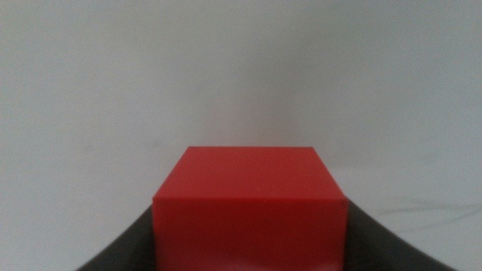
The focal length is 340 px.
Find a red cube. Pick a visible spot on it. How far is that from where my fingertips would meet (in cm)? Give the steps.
Where the fingertips would meet: pixel (252, 224), depth ≈ 11.9 cm
Red cube: pixel (250, 205), depth ≈ 9.2 cm
Forward = object depth - fingertip depth = 9.2 - 11.9 = -2.7 cm
Right of the fingertips ≈ -0.1 cm
Down from the fingertips ≈ -1.2 cm
Distance = sqrt(forward^2 + right^2 + down^2) = sqrt((-2.7)^2 + (-0.1)^2 + (-1.2)^2) = 3.0 cm
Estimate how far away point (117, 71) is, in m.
0.160
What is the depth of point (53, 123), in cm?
16.2
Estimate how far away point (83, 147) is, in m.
0.165
